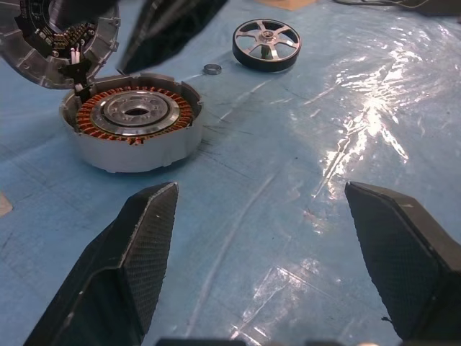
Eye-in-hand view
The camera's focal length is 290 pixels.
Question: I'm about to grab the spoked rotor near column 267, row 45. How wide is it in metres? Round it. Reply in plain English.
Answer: The true width of the spoked rotor near column 267, row 45 is 0.08m.

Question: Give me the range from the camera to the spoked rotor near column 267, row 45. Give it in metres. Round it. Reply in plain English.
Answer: The camera sees the spoked rotor near column 267, row 45 at a depth of 0.33m.

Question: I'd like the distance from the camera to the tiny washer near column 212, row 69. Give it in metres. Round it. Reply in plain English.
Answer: Seen from the camera, the tiny washer near column 212, row 69 lies at a depth of 0.32m.

